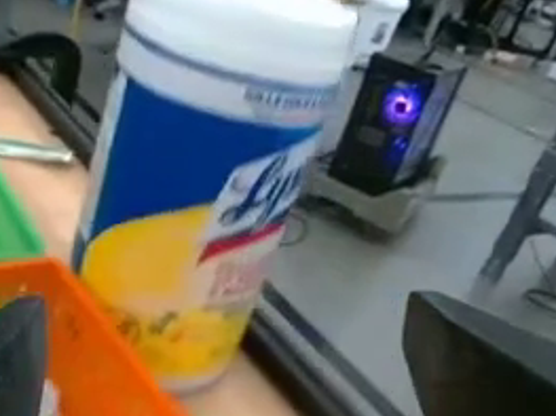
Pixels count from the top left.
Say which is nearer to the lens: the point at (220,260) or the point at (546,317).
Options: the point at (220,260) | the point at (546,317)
the point at (220,260)
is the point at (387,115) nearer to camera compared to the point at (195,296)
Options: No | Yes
No
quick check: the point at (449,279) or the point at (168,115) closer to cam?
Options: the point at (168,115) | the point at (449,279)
the point at (168,115)
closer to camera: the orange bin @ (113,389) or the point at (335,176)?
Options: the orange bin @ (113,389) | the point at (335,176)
the orange bin @ (113,389)
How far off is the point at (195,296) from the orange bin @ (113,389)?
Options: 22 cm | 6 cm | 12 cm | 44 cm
6 cm
